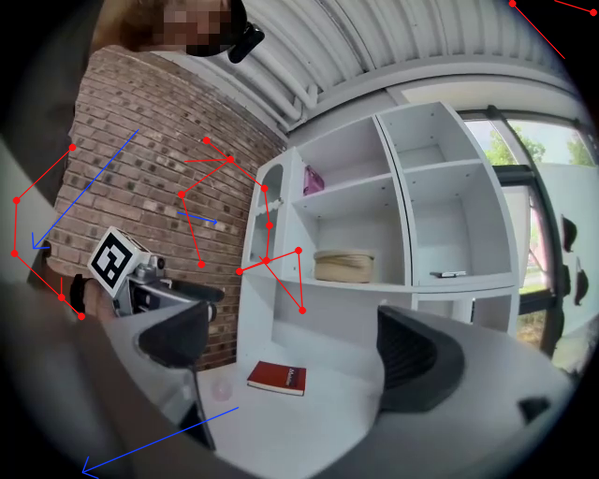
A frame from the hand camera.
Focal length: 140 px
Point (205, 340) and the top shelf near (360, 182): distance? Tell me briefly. Close to 499 millimeters.
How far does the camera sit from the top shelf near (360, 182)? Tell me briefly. Somewhere near 410 millimeters.
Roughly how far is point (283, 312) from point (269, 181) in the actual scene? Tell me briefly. ~819 millimeters
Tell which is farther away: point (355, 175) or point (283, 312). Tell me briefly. I'd go with point (283, 312).
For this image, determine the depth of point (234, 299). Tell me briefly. The camera is 771 millimeters from point (234, 299).
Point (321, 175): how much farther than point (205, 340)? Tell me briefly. 731 millimeters more distance.
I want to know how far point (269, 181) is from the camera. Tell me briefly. Roughly 762 millimeters.
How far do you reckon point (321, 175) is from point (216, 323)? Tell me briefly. It comes to 1062 millimeters.
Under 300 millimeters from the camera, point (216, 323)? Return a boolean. False
